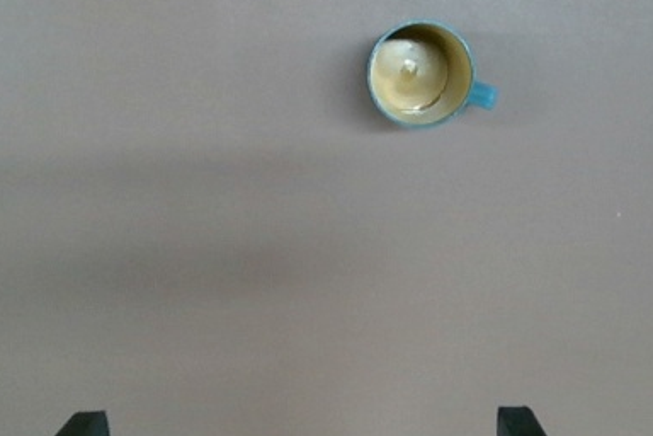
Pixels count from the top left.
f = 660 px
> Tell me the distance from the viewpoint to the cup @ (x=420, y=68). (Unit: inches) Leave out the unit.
23
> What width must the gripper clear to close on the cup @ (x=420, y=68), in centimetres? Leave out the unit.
9
